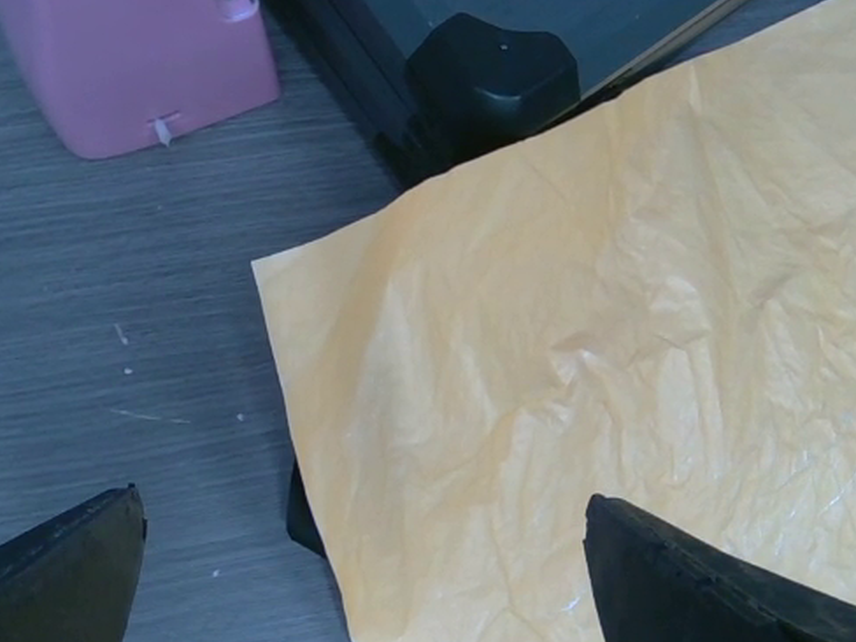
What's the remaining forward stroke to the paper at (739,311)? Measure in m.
0.200 metres
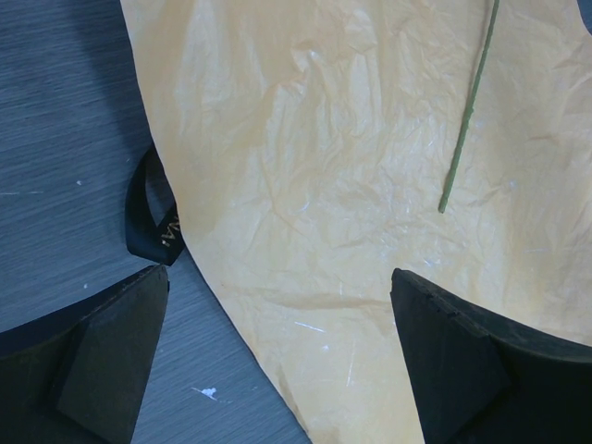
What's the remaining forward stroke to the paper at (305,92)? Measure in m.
0.193 metres
